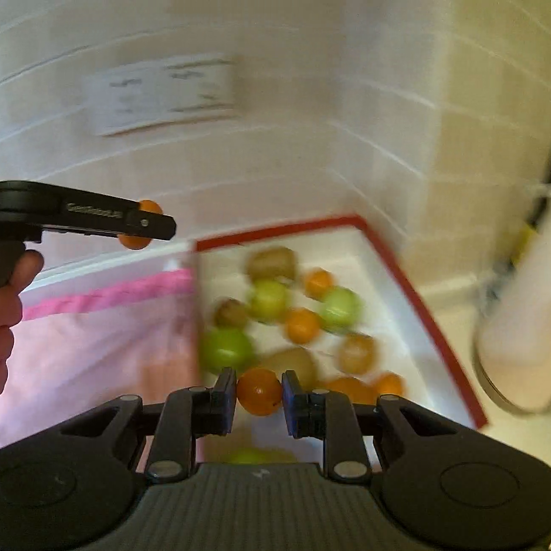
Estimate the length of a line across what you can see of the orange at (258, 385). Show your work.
Actual span ≈ 2.1 cm
Endpoints: (258, 367), (258, 415)
Span in the image = 415 - 367 = 48 px
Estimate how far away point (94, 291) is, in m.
0.441
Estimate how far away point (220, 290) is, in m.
0.403
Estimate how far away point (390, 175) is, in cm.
31.7
